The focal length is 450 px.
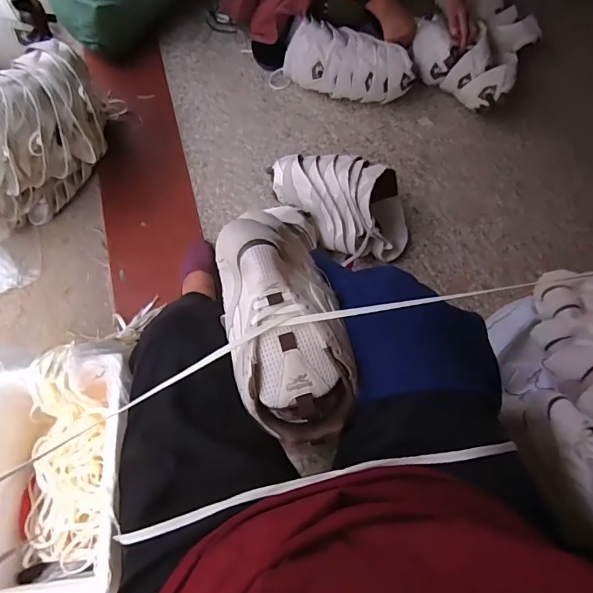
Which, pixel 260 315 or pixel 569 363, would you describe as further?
pixel 569 363

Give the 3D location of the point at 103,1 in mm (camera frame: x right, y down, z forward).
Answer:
(-480, -732, 1104)

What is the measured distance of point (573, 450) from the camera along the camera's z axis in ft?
1.987

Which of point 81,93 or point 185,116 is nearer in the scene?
point 81,93

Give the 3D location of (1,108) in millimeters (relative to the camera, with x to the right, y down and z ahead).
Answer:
(-523, -333, 790)

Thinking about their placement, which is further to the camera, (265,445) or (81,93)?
(81,93)

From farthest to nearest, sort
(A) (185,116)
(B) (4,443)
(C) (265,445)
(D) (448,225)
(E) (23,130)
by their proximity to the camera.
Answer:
(A) (185,116) > (D) (448,225) > (E) (23,130) > (B) (4,443) > (C) (265,445)

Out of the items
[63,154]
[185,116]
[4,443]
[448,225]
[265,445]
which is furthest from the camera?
[185,116]

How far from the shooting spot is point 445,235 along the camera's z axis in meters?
1.016

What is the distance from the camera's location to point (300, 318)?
0.450 metres

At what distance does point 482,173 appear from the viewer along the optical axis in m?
1.080

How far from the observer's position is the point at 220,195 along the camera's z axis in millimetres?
1063

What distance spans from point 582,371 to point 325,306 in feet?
1.782

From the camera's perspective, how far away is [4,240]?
104.2 centimetres

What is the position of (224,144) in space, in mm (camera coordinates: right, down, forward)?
(-182, -385, 1126)

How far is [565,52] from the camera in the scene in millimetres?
1454

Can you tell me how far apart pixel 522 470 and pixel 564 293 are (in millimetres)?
549

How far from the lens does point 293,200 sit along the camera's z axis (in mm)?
950

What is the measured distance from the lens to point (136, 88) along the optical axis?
3.981ft

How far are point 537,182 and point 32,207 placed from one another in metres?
1.180

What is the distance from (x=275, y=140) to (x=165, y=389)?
85.2 cm

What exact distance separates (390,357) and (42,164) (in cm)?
79.0

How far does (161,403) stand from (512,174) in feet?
3.276
